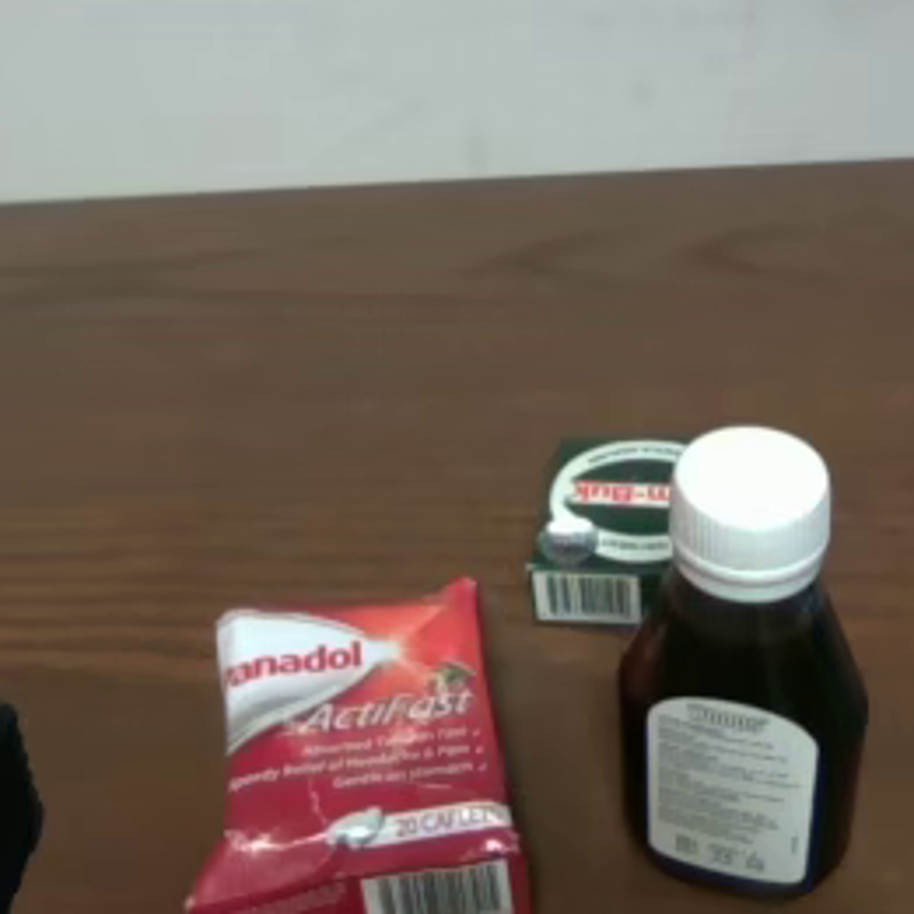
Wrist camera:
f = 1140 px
If detections are sorted by top-left-origin y in ascending order, which comes first, the white cap at 747,474 or the red Panadol pack at 365,866? Answer: the white cap
If the goal is to get the small green box at 597,562 farther from the photo's vertical midline, should I tap its right or left side? Answer: left
To correct an aim that landed on the white cap at 747,474 when the red Panadol pack at 365,866 was the target, which way in the image should it move, left or right? Answer: left
